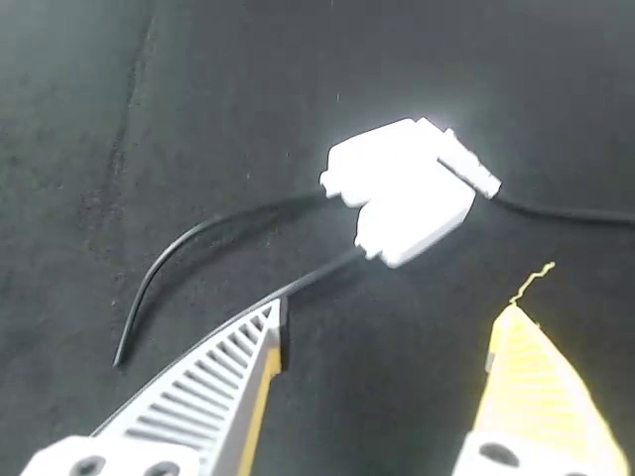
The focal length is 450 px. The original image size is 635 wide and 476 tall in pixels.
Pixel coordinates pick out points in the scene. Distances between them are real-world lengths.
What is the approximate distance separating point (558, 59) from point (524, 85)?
0.044m

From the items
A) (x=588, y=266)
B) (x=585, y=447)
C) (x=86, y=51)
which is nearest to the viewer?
(x=585, y=447)

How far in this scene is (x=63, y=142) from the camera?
9.96 inches

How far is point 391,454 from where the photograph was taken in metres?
0.171

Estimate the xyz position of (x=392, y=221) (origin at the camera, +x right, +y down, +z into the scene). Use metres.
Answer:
(0.039, -0.005, 0.205)

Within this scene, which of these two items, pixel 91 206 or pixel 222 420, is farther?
pixel 91 206

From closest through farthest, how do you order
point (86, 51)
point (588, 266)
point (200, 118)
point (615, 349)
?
1. point (615, 349)
2. point (588, 266)
3. point (200, 118)
4. point (86, 51)

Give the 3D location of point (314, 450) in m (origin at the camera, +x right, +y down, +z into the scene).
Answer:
(0.003, 0.082, 0.171)

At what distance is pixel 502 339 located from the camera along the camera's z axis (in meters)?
0.111

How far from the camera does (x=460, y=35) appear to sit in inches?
12.65

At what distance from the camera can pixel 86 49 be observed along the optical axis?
0.978ft

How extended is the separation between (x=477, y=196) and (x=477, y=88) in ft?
0.297

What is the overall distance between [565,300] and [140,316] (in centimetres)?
19.2

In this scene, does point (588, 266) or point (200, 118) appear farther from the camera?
point (200, 118)

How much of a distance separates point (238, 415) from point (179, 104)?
0.224 m

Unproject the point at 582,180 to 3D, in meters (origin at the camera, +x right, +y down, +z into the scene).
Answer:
(0.152, -0.029, 0.250)

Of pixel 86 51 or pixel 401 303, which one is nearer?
pixel 401 303

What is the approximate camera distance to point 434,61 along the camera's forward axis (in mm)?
304

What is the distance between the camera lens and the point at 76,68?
287 mm

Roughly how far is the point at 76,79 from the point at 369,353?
0.792 feet

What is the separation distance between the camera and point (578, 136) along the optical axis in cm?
27.0

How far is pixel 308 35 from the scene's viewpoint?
315 millimetres

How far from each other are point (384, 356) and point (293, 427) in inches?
1.87
